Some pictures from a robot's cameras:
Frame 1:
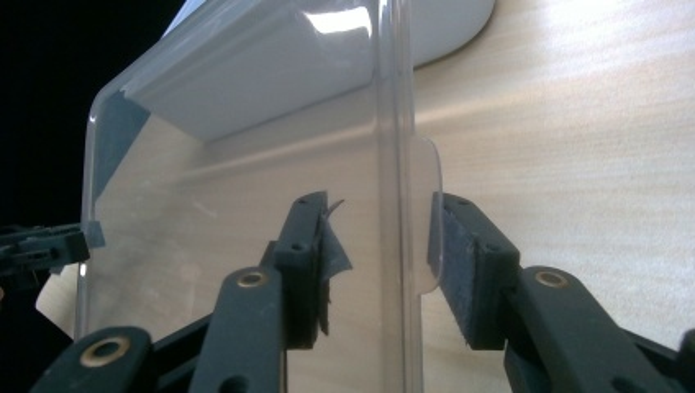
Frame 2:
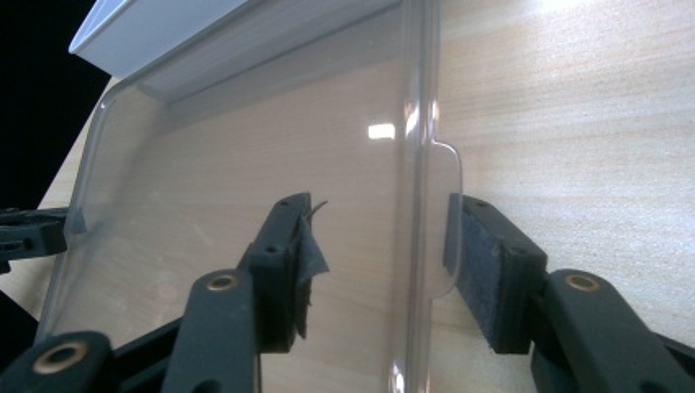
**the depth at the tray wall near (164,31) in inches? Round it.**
roughly 9 inches

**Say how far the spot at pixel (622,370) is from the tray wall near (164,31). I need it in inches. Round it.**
roughly 11 inches

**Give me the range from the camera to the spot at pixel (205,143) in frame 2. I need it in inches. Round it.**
roughly 10 inches

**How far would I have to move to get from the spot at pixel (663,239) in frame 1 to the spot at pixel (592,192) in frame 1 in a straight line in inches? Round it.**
roughly 1 inch

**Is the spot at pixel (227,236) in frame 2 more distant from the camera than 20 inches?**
nope

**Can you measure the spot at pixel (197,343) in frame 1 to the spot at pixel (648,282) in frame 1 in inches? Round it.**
roughly 5 inches

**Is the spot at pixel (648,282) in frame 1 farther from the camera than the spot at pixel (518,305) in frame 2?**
yep

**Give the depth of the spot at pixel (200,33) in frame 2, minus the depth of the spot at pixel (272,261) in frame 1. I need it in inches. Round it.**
6 inches

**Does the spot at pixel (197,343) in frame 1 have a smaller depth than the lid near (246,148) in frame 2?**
yep

